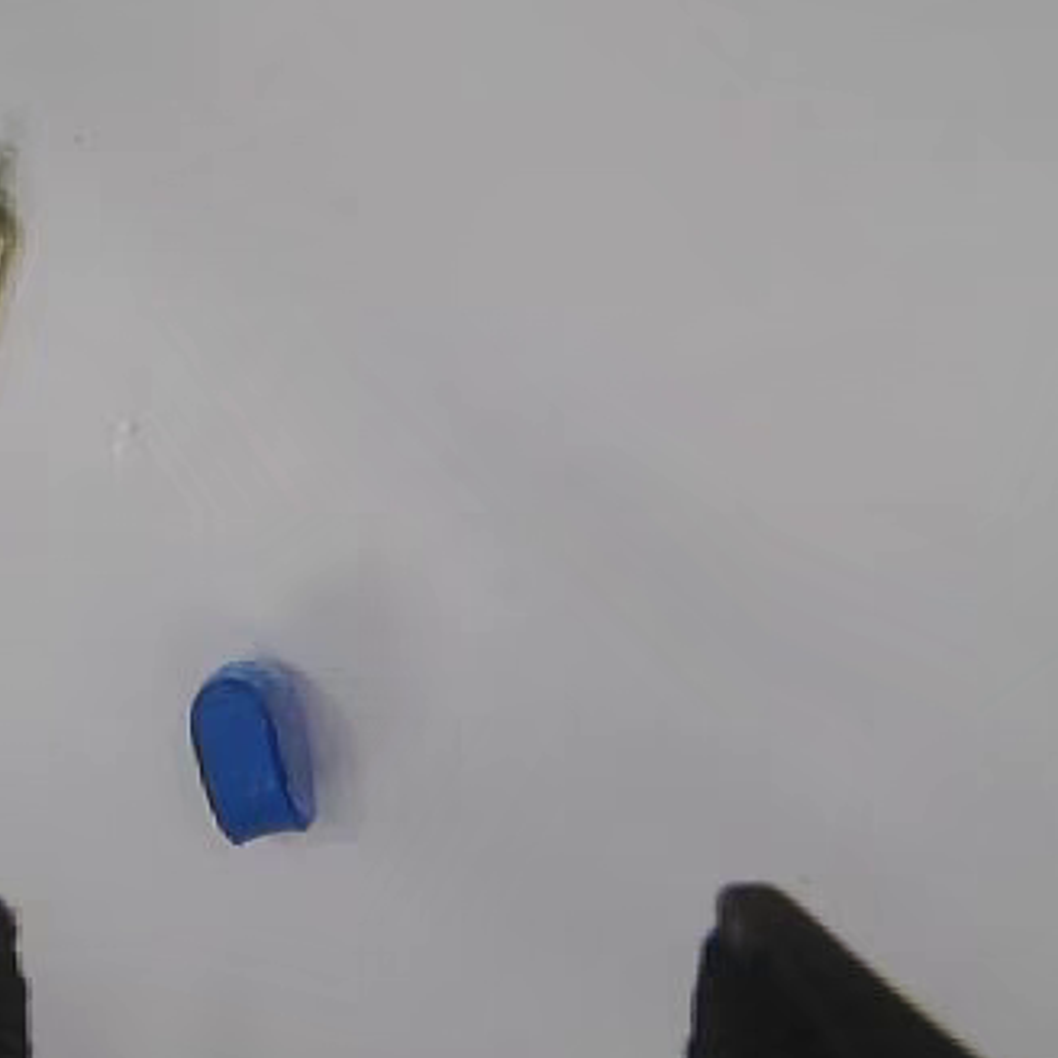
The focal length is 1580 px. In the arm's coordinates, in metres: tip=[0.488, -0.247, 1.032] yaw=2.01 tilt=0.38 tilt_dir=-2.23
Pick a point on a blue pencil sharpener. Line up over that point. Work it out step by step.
Blue pencil sharpener: pixel (253, 753)
Going straight down, the gripper lands at: (519, 617)
Error right in the image ≈ -0.054 m
Error up in the image ≈ -0.026 m
Image right, in the arm's axes = (cos(yaw), sin(yaw)) = (cos(2.01), sin(2.01)) = (-0.425, 0.905)
Image up, in the arm's axes = (-sin(yaw), cos(yaw)) = (-0.905, -0.425)
Move = error right × image right + error up × image up = -0.054 × (-0.425, 0.905) + (-0.026) × (-0.905, -0.425) = (0.046, -0.038) m
New position = tip + move = (0.488, -0.247) + (0.046, -0.038) = (0.534, -0.285) m
Distance to move = √(0.046² + (-0.038)²) = 0.060 m
Already lined up (within 0.02 m)? 0.060 ≥ 0.02, so no
